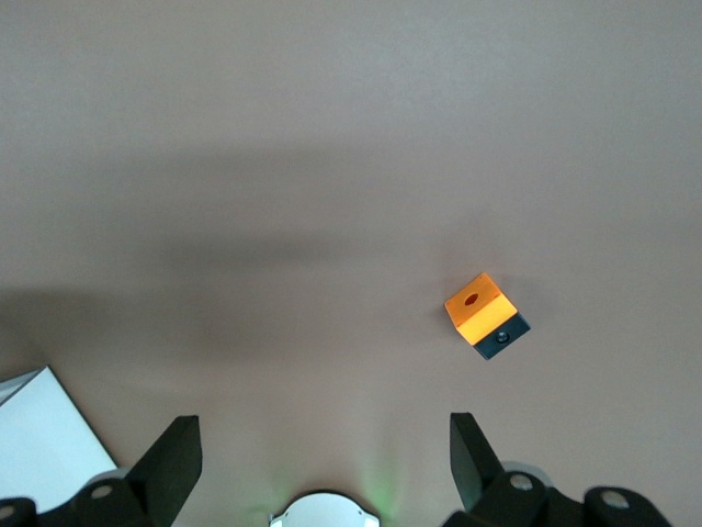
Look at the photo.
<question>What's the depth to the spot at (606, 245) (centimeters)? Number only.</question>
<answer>56.5</answer>
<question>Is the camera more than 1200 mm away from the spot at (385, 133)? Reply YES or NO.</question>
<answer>NO</answer>
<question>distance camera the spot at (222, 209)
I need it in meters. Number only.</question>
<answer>0.546</answer>
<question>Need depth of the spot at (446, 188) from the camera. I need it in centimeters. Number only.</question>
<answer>53.8</answer>
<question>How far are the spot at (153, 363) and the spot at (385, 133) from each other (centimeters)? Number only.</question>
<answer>46.9</answer>
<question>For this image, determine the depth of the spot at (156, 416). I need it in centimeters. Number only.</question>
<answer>66.1</answer>
